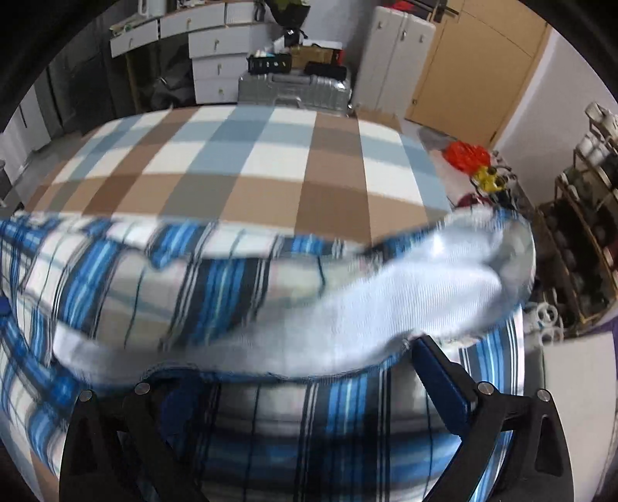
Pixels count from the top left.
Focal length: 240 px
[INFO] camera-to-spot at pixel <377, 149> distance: 264 mm
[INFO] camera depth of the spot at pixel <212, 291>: 131 mm
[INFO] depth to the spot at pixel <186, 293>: 132 mm
